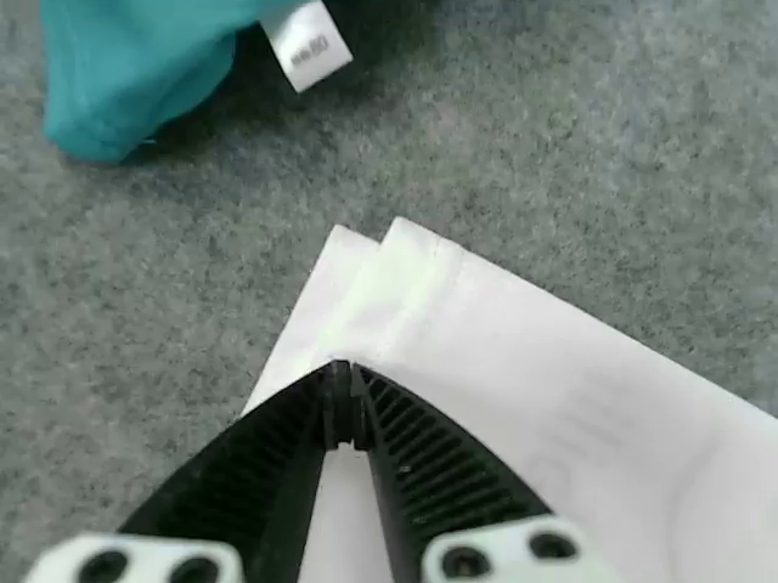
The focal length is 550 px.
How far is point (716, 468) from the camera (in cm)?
14.5
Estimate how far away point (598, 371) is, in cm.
14.5
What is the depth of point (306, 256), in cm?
14.0
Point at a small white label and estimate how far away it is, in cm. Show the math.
Pixel: (303, 47)
Edge pixels: (277, 59), (337, 27)
Span in the image = sqrt((337 - 277)**2 + (59 - 27)**2) = 68 px
Actual span ~ 1.4 cm
Distance = focal length * actual span / span in the image = 550 * 1.4 / 68 = 11.3 cm
